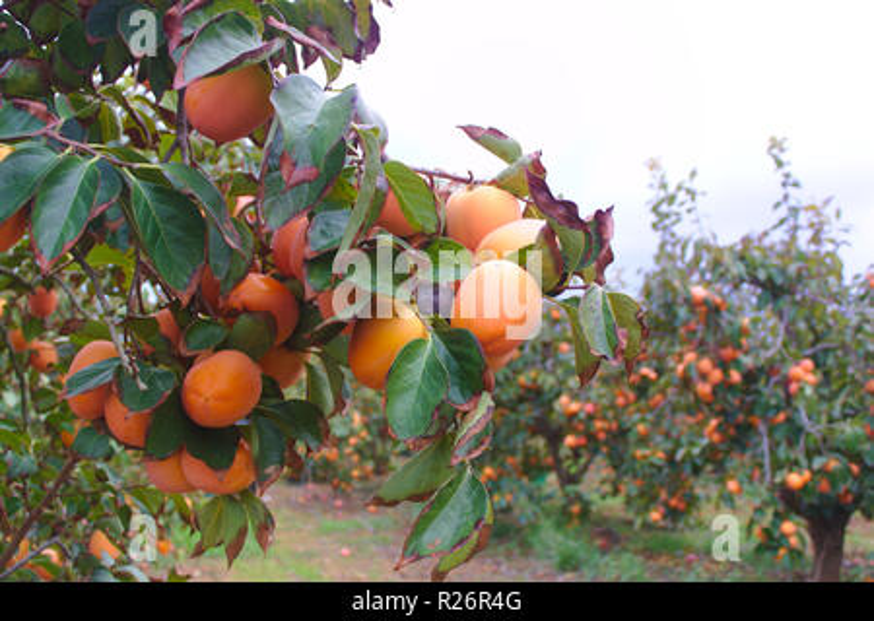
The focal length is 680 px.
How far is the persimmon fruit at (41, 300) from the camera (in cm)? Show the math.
Edge pixels: (43, 286), (43, 318)
Physical span ≈ 7.2 cm
Span in the image = 318 - 286 = 32 px
Depth = focal length × physical span / span in the image = 680 × 7.2 / 32 = 153.0 cm
